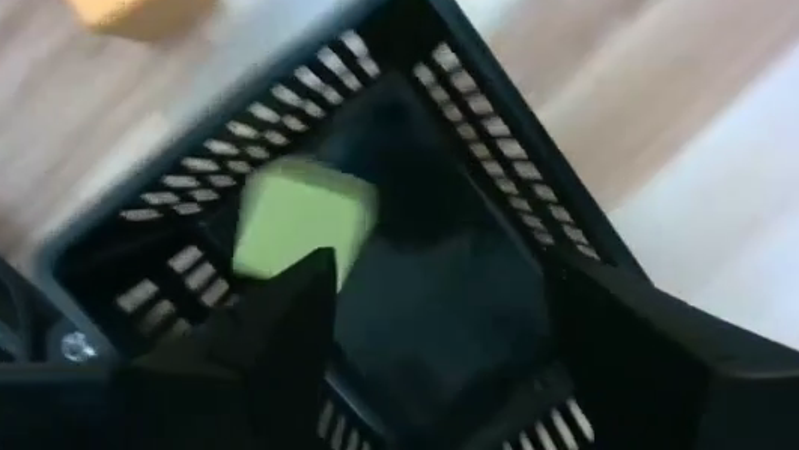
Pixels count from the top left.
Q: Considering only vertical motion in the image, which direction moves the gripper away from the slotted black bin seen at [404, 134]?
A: down
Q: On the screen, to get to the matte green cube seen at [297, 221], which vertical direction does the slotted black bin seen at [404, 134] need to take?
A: down
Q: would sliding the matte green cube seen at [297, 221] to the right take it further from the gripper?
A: Nope
